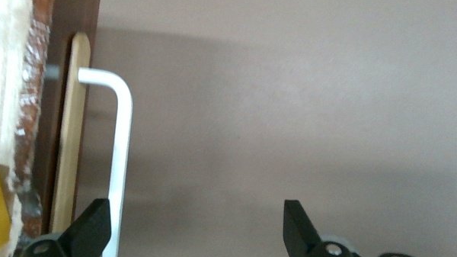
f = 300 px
> How far forward is the white bar handle, measured from the fingertips along where the gripper points in mm?
Approx. 5 millimeters
> need the TCP aimed at the white bar handle, camera frame up or down?
Up
> The white bar handle sits on which side of the fingers, left or right?
Left
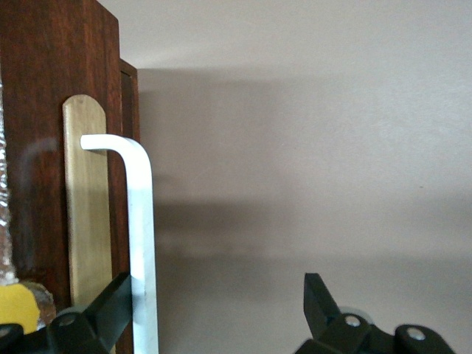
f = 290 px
> need the TCP aimed at the white bar handle, camera frame up or down?
Up
> The yellow block sits on which side of the fingers, left or right?
Left
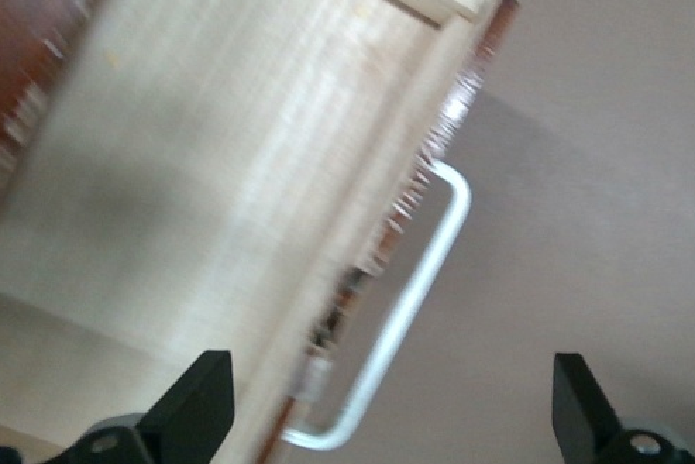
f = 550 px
> need the TCP aimed at the handle, camera frame up or down?
Down
> The handle sits on which side of the fingers, left or right?
Left
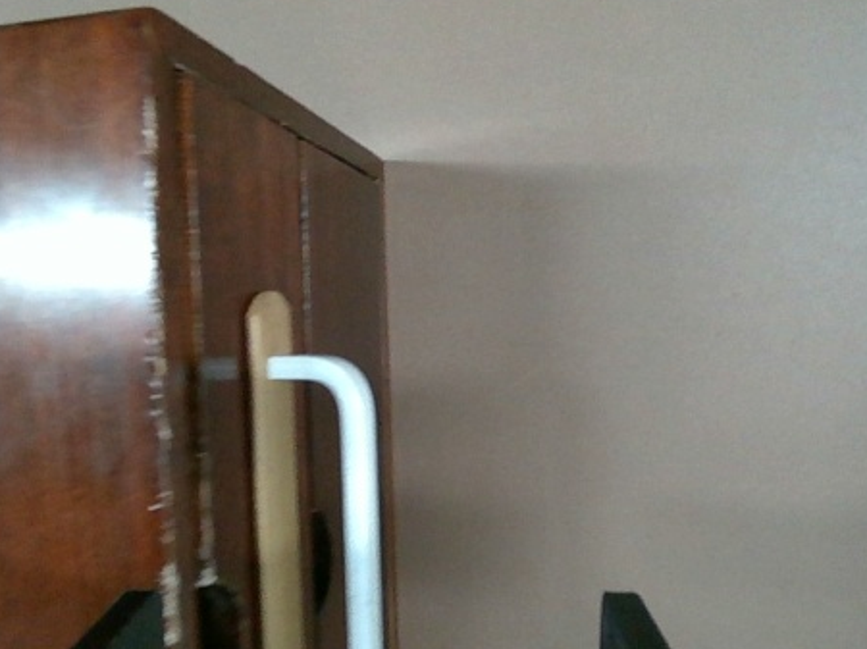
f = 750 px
> need the TCP aimed at the white bar handle, camera frame up or down?
Up
> The white bar handle sits on which side of the fingers, left or right?
Left
